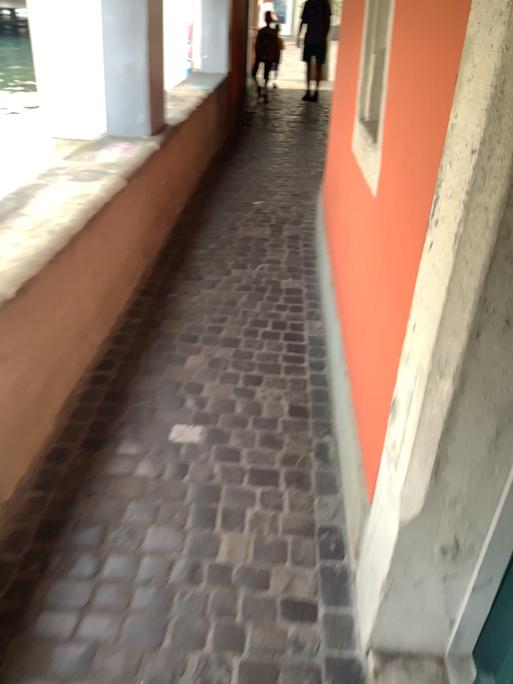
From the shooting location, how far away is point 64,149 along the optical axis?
3105 mm

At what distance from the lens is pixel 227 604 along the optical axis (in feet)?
4.94

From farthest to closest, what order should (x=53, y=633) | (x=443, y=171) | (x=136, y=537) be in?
(x=136, y=537) → (x=53, y=633) → (x=443, y=171)

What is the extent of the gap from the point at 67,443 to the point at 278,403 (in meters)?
0.80

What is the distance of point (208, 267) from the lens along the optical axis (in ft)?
11.1

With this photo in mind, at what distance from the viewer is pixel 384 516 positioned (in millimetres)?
1305

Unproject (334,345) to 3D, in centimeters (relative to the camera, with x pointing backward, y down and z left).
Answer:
(-231, 4, -32)

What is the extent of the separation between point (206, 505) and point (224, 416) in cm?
44

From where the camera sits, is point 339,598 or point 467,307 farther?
point 339,598

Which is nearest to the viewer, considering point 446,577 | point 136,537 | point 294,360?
point 446,577

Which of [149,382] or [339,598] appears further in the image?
[149,382]

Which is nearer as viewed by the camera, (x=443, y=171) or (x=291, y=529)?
(x=443, y=171)

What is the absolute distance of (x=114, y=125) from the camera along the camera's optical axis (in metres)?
3.42

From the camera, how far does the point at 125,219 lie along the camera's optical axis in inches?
111

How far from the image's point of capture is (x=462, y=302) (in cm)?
94

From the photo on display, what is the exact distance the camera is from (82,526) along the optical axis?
171 centimetres

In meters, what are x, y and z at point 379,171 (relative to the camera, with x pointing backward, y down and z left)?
(-1.66, -0.47, -0.36)

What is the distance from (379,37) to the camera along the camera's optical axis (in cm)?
211

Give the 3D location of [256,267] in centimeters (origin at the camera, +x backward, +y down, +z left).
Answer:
(-340, -40, -1)

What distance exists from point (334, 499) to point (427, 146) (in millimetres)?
1133

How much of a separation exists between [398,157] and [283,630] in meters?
1.23

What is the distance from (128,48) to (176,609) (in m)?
2.99

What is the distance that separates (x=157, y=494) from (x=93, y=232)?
43.5 inches
